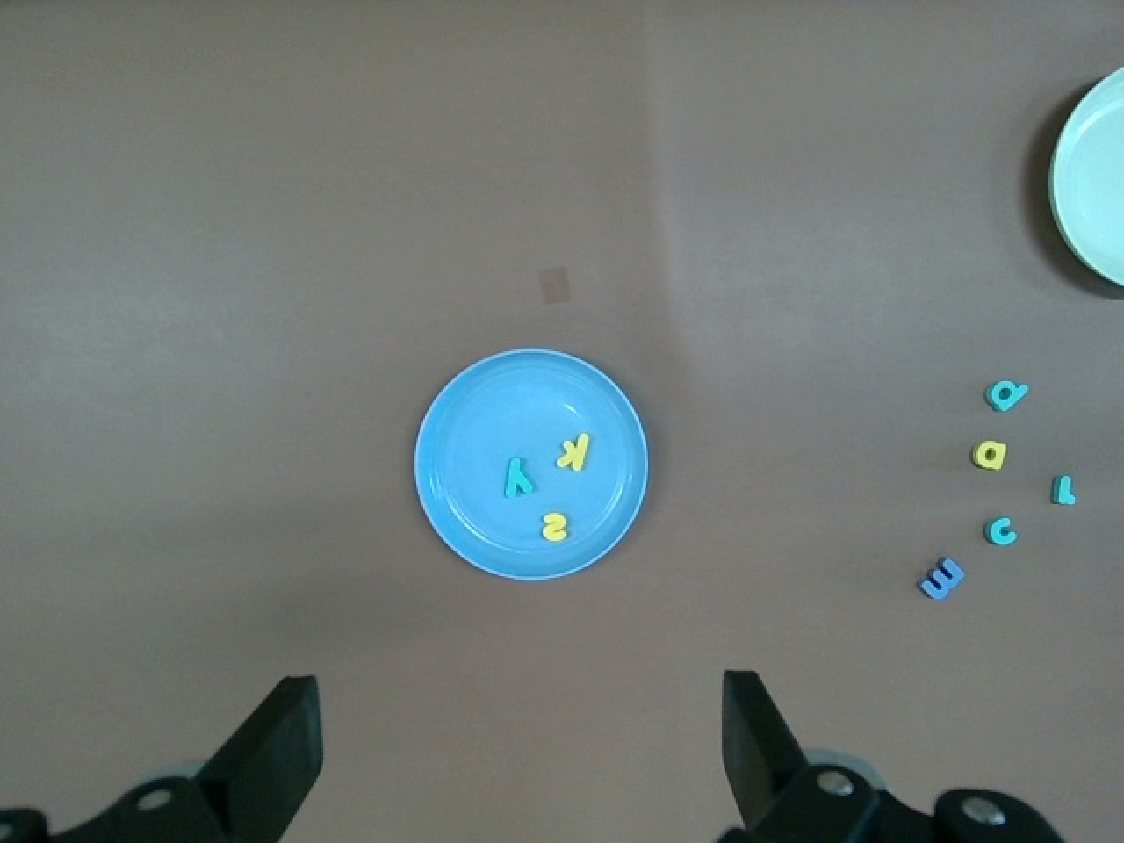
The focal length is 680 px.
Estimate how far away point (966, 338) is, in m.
0.608
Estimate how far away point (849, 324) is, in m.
0.603
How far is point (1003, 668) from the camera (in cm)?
63.1
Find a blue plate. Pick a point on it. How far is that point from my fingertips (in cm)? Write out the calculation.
Where the fingertips would meet: pixel (524, 686), depth: about 16.4 cm
Blue plate: pixel (520, 403), depth: about 59.5 cm
Ahead = object depth - fingertip depth = 59.5 - 16.4 = 43.1 cm
Right of the fingertips: about -3.0 cm
Down from the fingertips: about -8.5 cm
Straight-line distance = sqrt(ahead^2 + right^2 + down^2) = sqrt(43.1^2 + (-3.0)^2 + (-8.5)^2) = 44.0 cm
